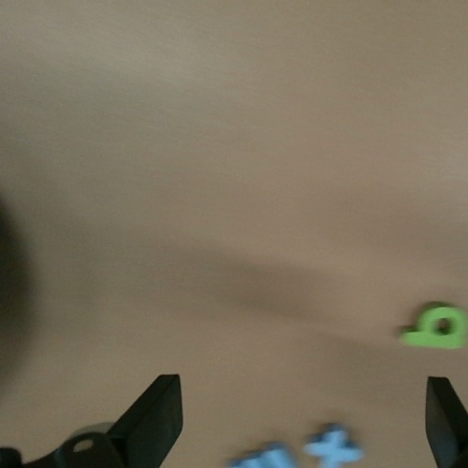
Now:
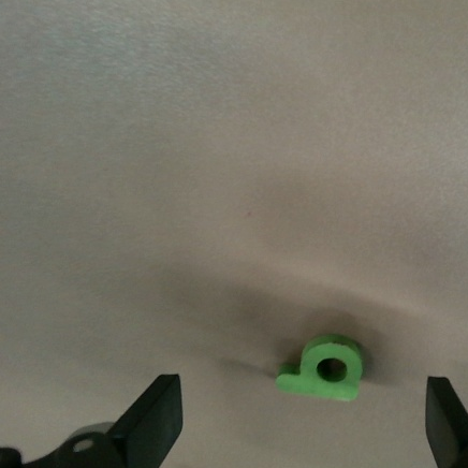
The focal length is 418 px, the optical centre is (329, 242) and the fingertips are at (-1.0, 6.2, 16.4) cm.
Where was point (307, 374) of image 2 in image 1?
[423, 330]
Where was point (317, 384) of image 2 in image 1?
[431, 337]
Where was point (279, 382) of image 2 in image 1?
[402, 338]
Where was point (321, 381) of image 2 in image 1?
[434, 335]
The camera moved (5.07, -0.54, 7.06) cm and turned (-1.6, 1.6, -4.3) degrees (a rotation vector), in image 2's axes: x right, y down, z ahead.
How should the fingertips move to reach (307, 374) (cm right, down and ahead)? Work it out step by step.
In image 1: (423, 330)
Lens distortion: small
Without the rotation = (423, 330) rotated by (1.6, -1.6, 4.3) degrees = (404, 324)
Shift in x = 404 - 307 = 97 px
Pixels from centre = 404 - 329 = 75 px
Depth = (focal length * move right - pixels from centre * move ahead) / shift = (418 * 5.07 - 75 * 7.06) / 97 = (2119.26 - 529.5) / 97 = 1589.76 / 97 = 16.4 cm
Right of the camera = (x - centre x) * depth / focal length = (307 - 329) * 16.4 / 418 = -0.9 cm
Down from the camera = (y - centre y) * depth / focal length = (374 - 242) * 16.4 / 418 = 5.2 cm
From the fingertips = (right, down, depth) - fingertips = (-0.9, 5.2, 16.4) - (-1.0, 6.2, 16.4) = (0.1, -1.0, 0.0) cm
Would the fingertips close on that exact spot? maybe
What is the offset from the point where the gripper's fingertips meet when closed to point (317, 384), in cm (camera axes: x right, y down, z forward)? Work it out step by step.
In image 1: (431, 337)
Lens distortion: small
Without the rotation = (431, 337) rotated by (1.6, -1.6, 4.3) degrees = (411, 331)
Shift in x = 411 - 317 = 94 px
Pixels from centre = 411 - 329 = 82 px
Depth = (focal length * move right - pixels from centre * move ahead) / shift = (418 * 5.07 - 82 * 7.06) / 94 = (2119.26 - 578.92) / 94 = 1540.34 / 94 = 16.4 cm
Right of the camera = (x - centre x) * depth / focal length = (317 - 329) * 16.4 / 418 = -0.5 cm
Down from the camera = (y - centre y) * depth / focal length = (384 - 242) * 16.4 / 418 = 5.6 cm
From the fingertips = (right, down, depth) - fingertips = (-0.5, 5.6, 16.4) - (-1.0, 6.2, 16.4) = (0.5, -0.6, 0.0) cm
Would the fingertips close on that exact spot? yes
